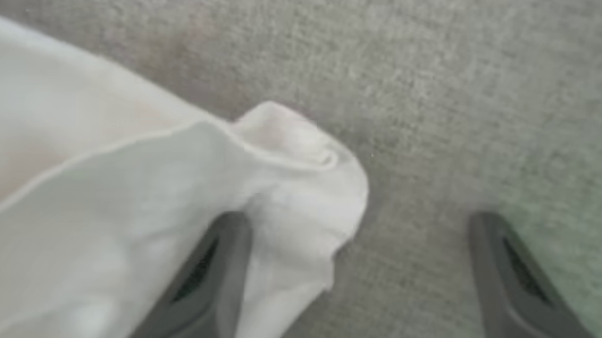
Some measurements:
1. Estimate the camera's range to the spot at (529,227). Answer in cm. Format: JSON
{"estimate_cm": 8.9}
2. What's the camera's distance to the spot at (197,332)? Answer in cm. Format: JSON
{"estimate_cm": 8.1}
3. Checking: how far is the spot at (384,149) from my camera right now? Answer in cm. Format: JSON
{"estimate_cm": 9.7}
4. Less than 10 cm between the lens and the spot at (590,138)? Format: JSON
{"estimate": true}
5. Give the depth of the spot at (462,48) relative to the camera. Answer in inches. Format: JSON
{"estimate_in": 3.6}
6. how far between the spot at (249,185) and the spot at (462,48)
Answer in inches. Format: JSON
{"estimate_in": 1.7}
